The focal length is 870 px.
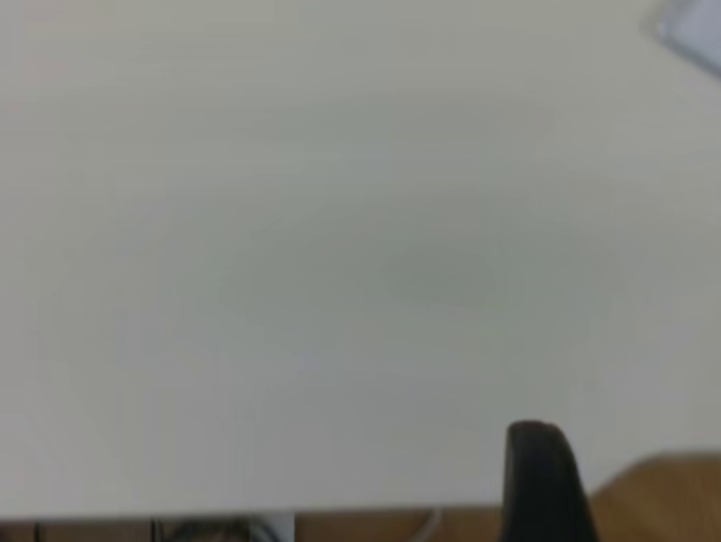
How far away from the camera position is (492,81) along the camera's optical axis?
526 millimetres

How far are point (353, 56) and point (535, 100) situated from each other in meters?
0.114

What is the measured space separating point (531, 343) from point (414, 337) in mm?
63

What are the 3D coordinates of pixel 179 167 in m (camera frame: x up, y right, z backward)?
(0.061, -0.105, -0.517)

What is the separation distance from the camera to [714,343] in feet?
1.506

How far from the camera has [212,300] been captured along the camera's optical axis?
48.5cm

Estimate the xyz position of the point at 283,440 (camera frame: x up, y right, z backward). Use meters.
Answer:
(-0.088, -0.040, -0.454)

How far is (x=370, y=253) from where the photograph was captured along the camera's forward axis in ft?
1.608

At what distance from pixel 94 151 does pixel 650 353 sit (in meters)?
0.337

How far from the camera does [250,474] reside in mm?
448

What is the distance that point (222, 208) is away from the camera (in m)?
0.506

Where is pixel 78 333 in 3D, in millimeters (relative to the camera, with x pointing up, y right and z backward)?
(-34, -153, -483)

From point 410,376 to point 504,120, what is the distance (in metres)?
0.166

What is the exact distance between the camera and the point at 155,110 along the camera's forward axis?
0.532 m

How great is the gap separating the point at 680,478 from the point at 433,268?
0.847 m

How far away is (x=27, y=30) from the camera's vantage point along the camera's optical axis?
1.826ft

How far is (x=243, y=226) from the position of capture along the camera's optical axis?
19.71 inches

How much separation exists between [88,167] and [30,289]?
0.260ft
